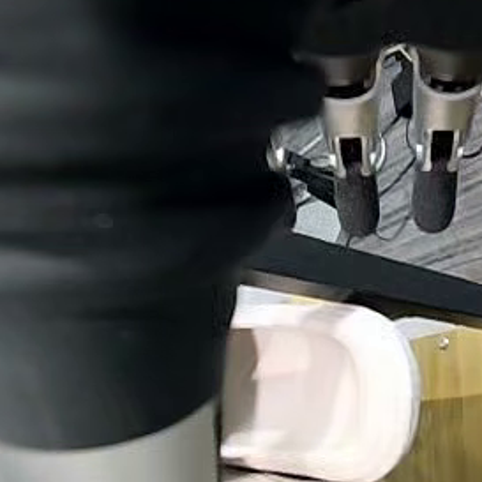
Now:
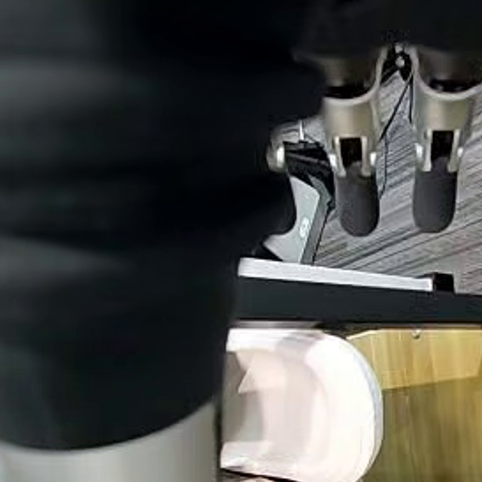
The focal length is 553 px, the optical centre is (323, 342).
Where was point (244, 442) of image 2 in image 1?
[254, 431]
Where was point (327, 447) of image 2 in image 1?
[353, 434]
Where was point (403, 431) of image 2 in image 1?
[422, 451]
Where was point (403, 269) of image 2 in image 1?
hidden
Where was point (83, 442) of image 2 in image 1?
on the gripper
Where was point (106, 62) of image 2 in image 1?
on the gripper
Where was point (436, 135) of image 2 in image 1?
on the gripper
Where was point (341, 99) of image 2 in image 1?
on the gripper
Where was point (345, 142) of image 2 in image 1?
on the gripper
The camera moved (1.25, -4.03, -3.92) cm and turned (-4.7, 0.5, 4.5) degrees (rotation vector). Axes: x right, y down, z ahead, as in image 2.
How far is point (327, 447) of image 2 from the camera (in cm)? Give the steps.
Match in image 1: (353, 434)
Lens distortion: small
Corrected for the turn = (353, 434) rotated by (4.7, -0.5, -4.5) degrees = (353, 386)
Shift in y = 386 − 447 = -61 px
Pixels from centre = 386 − 342 = 44 px
Depth = (focal length × move down − pixels from centre × move ahead) ÷ shift = (553 × (-4.03) − 44 × (-3.92)) ÷ (-61) = (-2228.59 − (-172.48)) ÷ (-61) = -2056.11 ÷ (-61) = 33.7 cm
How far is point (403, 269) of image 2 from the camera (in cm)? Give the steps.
Match in image 1: hidden, so can't triangulate
Depth ≈ 92.3 cm
